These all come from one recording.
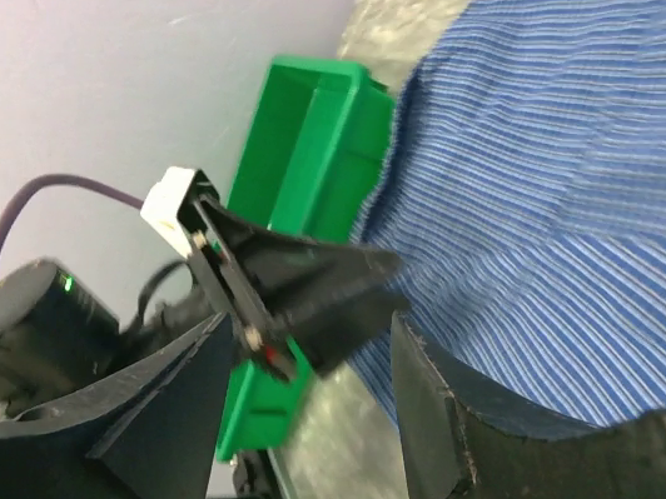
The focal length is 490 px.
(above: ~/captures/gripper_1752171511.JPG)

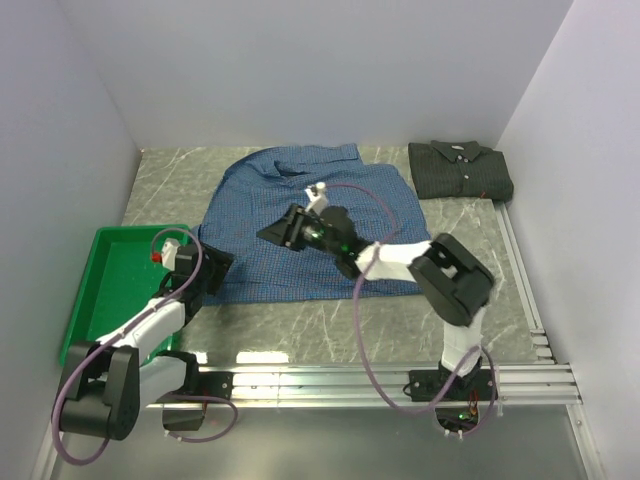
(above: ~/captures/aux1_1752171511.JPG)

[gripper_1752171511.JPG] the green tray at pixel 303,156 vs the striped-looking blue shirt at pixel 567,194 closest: the striped-looking blue shirt
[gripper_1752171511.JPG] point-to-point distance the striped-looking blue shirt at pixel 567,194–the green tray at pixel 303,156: 14.3 inches
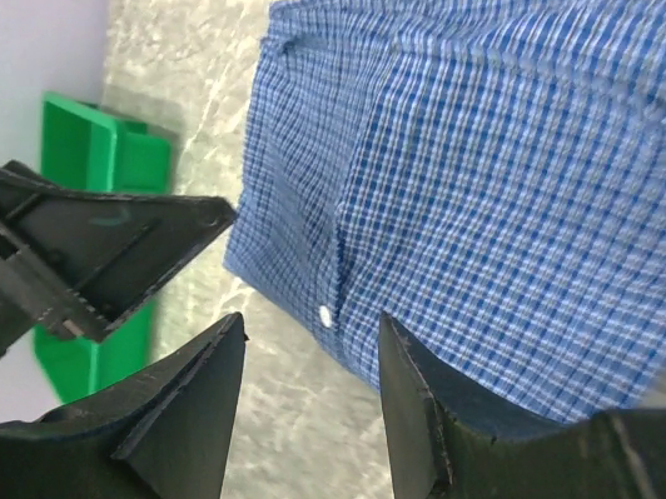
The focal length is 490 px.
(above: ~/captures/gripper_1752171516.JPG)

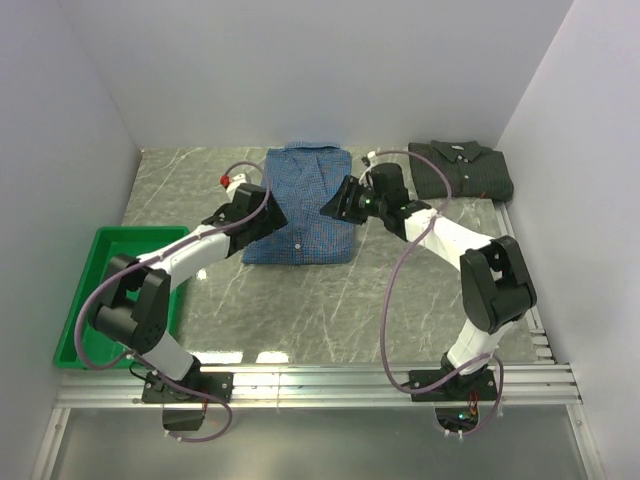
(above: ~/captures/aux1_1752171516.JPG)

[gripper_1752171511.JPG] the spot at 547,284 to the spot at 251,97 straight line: 17.3 inches
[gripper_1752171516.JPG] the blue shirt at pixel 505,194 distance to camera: 9.0 inches
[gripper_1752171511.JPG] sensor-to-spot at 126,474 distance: 2.9 inches
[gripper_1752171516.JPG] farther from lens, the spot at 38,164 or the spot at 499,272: the spot at 38,164
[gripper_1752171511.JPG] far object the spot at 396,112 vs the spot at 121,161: the spot at 121,161
